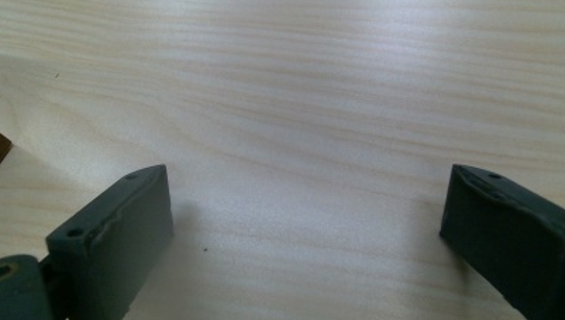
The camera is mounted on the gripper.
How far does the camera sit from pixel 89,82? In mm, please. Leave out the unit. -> 130
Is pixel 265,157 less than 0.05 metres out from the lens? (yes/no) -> No.
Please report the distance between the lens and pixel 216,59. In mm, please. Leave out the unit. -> 136
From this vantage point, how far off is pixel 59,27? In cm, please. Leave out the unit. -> 14.6
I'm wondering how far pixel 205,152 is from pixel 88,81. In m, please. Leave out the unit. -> 0.065
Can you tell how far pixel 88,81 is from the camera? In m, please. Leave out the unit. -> 0.130
